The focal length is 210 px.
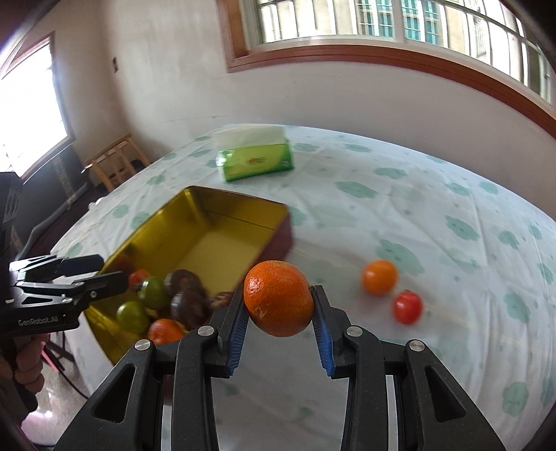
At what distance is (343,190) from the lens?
1.072 feet

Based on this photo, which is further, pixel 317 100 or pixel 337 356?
pixel 317 100

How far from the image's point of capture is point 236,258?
25.2 centimetres

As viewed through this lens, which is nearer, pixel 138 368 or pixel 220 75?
pixel 138 368

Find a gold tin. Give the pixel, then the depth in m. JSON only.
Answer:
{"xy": [195, 205], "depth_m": 0.315}

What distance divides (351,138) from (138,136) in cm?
242.7

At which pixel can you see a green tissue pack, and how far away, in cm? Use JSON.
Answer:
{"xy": [253, 156], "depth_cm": 35.9}

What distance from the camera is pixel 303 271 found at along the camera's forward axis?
0.749 feet

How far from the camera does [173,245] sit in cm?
28.0

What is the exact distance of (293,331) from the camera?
97 mm

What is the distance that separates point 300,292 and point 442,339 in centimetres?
17.4

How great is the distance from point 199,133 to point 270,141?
1.139 meters

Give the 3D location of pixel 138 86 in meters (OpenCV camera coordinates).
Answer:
(-1.303, -1.382, 1.297)

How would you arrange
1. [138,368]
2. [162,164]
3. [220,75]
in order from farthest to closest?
[220,75] > [162,164] > [138,368]

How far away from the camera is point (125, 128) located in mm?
2002

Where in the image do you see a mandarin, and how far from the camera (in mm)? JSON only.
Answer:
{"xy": [278, 298], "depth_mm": 91}

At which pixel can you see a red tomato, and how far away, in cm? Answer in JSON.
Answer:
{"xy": [407, 306], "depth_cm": 15.7}

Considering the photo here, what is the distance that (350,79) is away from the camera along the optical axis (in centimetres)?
57.1

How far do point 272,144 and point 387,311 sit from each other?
31.6cm

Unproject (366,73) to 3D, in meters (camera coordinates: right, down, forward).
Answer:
(0.297, -0.546, 0.524)

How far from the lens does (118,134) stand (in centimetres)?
197.1
